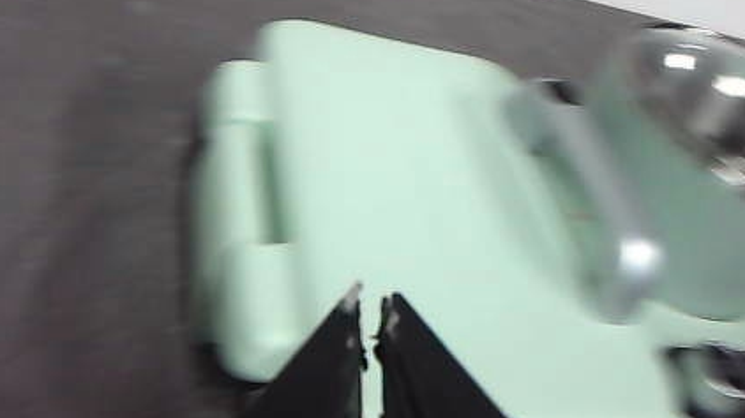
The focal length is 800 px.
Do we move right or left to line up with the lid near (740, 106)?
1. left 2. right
2

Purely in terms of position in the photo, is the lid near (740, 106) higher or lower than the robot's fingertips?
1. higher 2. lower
1

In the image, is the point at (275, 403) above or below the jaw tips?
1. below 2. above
1

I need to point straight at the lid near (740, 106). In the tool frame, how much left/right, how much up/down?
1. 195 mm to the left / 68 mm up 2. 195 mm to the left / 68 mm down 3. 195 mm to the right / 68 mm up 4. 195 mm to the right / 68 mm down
4

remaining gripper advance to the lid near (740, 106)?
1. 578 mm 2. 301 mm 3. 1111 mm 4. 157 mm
2

